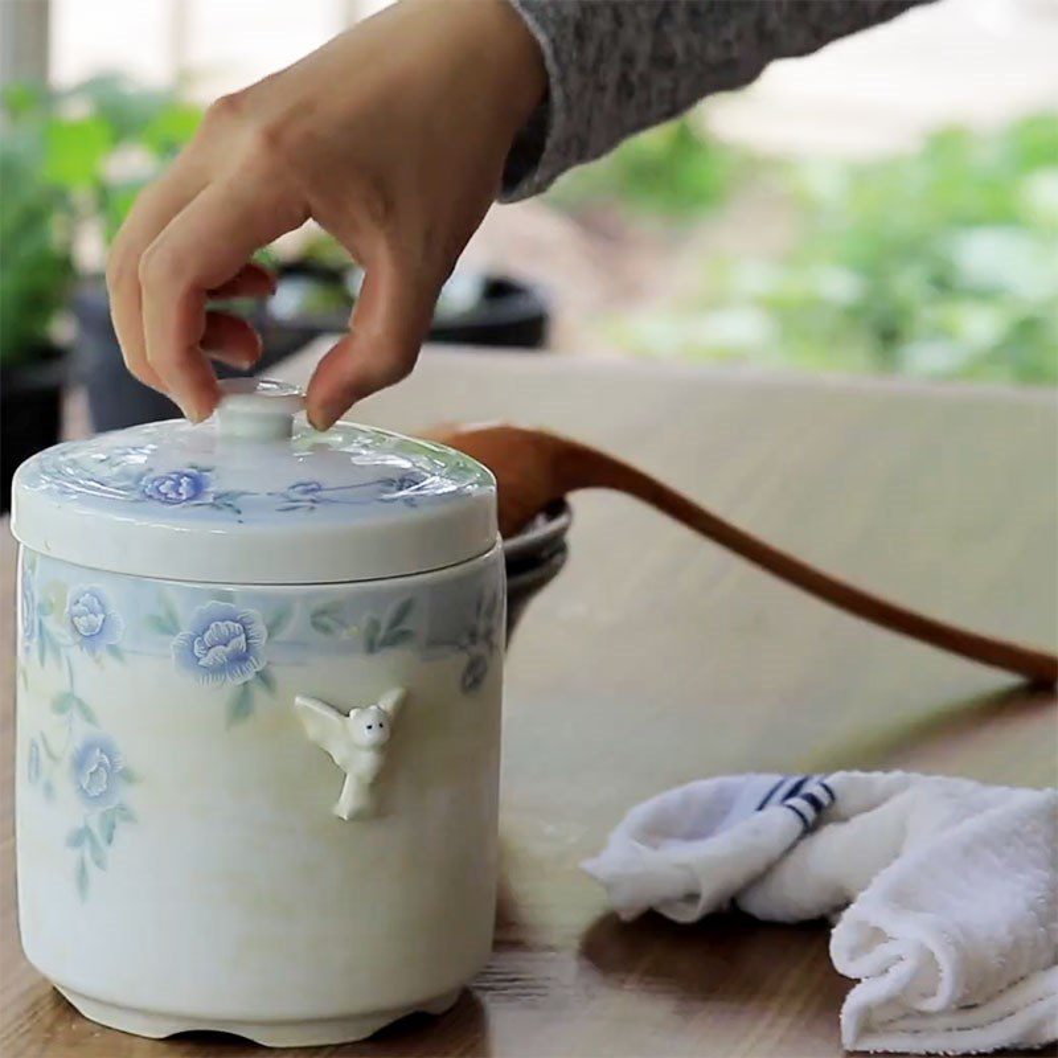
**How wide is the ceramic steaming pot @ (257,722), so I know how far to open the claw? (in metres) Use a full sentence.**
Width-wise, the ceramic steaming pot @ (257,722) comes in at 0.159 meters.

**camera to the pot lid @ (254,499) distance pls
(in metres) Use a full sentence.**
Looking through the camera, the pot lid @ (254,499) is about 1.044 meters away.

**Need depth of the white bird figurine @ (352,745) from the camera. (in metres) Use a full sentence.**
In this image, the depth of the white bird figurine @ (352,745) is roughly 1.038 meters.

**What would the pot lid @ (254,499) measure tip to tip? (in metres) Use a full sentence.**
Measured along its longest side, the pot lid @ (254,499) is about 0.159 meters.

